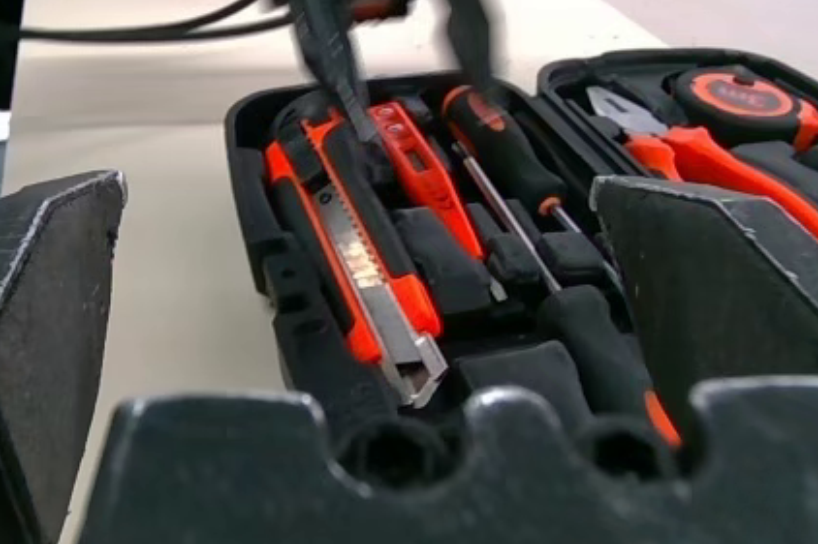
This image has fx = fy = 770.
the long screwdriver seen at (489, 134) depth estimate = 32 cm.
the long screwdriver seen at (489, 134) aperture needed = 2 cm.
